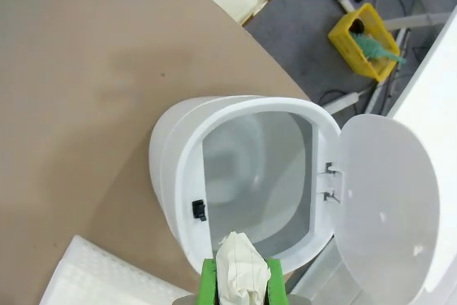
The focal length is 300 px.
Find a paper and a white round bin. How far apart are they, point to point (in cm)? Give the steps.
Paper: at (242, 270), depth ≈ 12.5 cm
White round bin: at (267, 168), depth ≈ 30.6 cm
Difference across the image ≈ 6.4 cm
Depth difference = 30.6 − 12.5 = 18.1 cm
Straight-line distance = √(difference across the image² + depth difference²) = √(6.4² + 18.1²) = 19.2 cm
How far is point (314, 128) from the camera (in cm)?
21.1
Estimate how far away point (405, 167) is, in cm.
14.0
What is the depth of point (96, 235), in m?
0.284
